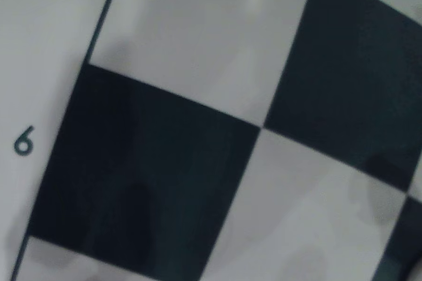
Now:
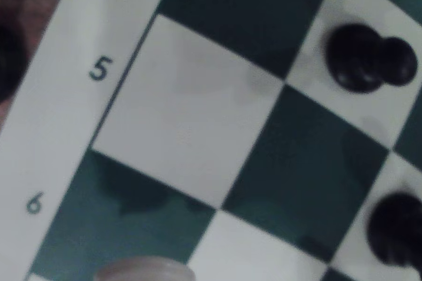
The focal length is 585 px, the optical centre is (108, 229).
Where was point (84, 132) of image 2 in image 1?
[77, 44]
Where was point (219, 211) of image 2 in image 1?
[262, 131]
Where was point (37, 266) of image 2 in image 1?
[36, 224]
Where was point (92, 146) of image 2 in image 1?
[89, 60]
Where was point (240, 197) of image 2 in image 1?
[286, 112]
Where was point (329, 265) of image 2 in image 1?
[407, 194]
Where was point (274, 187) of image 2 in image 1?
[327, 94]
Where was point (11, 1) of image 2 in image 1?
out of view
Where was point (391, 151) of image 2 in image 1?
out of view
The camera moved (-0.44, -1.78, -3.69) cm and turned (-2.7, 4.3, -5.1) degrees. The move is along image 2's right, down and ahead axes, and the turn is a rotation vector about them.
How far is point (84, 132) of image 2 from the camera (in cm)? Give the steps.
Same point in image 1: (77, 44)
Lens distortion: too large to triangulate
Depth ≈ 14.2 cm
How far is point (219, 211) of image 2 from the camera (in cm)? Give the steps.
Same point in image 1: (262, 131)
Lens distortion: too large to triangulate
Depth ≈ 14.9 cm
